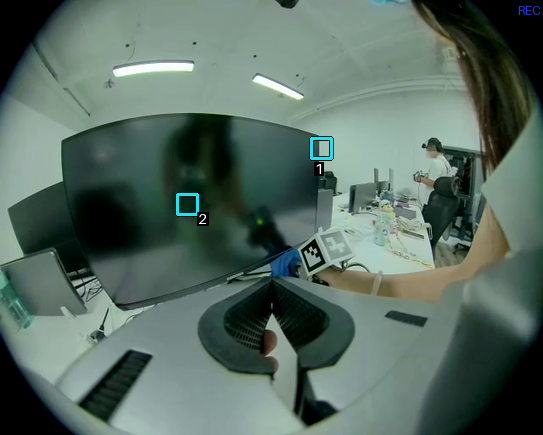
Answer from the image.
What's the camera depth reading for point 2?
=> ~20.3 centimeters
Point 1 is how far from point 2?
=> ~355.4 centimeters
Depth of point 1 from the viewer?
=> ~294.4 centimeters
